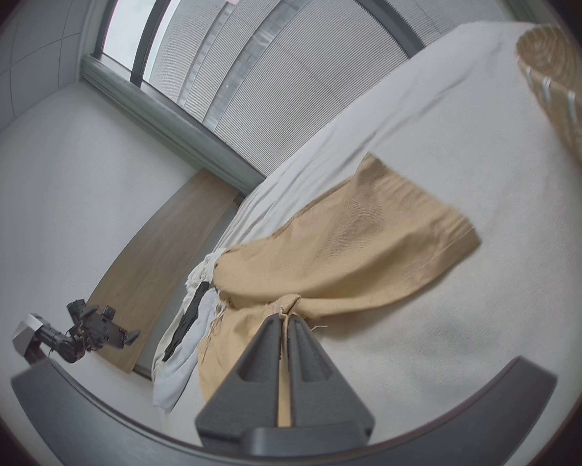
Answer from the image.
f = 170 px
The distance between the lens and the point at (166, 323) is 29.2 inches.
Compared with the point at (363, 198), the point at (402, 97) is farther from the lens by 3.8 inches.
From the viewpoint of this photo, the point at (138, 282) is 28.5 inches away.
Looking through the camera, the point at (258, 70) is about 35.0 inches away.
